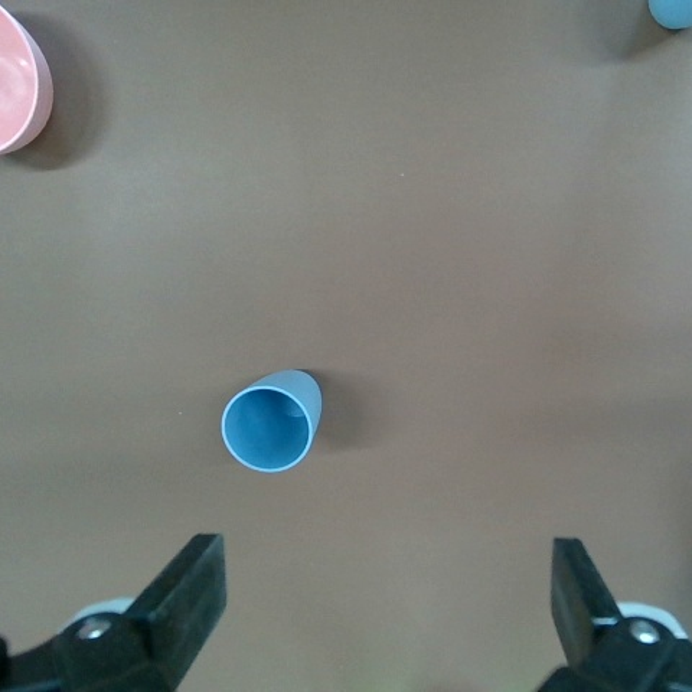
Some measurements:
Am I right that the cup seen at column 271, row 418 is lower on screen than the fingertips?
no
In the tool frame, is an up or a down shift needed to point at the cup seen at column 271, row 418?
down
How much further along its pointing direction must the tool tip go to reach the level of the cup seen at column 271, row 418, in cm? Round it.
39
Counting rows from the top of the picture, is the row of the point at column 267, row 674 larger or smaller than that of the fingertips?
larger
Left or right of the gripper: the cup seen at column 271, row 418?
left
